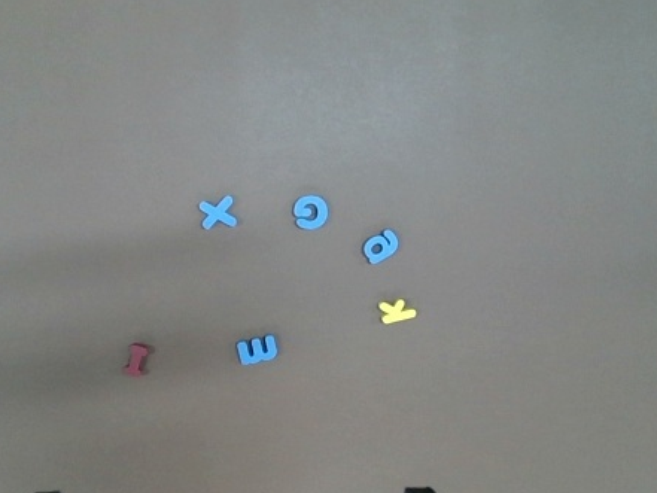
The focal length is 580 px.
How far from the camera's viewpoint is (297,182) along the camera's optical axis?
541mm

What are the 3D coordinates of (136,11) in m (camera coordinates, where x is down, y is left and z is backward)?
(-0.205, 0.168, -0.501)

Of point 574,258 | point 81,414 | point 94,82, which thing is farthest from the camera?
point 574,258

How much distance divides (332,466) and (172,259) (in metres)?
0.270

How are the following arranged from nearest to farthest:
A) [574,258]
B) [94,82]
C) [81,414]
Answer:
[94,82] < [81,414] < [574,258]

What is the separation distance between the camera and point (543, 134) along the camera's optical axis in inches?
22.27

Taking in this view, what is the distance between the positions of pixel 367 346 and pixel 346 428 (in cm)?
9.0

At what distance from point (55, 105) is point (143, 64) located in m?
0.087

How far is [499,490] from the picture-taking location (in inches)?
24.27

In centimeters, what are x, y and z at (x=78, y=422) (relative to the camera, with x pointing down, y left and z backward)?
(17.6, 25.1, -54.5)

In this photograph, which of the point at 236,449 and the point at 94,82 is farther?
the point at 236,449

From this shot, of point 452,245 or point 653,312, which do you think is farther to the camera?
point 653,312

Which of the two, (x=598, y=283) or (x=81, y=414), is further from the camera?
(x=598, y=283)

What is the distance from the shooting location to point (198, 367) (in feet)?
1.817

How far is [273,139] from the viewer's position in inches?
20.96

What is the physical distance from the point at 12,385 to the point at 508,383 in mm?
499

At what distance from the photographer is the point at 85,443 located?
54.9 centimetres

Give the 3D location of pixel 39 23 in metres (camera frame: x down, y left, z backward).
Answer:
(-0.195, 0.252, -0.491)

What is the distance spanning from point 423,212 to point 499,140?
3.76 inches

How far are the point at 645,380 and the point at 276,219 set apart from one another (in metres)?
0.419

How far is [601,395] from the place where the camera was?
0.614m

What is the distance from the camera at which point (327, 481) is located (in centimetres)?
58.9

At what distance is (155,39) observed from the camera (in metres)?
0.506
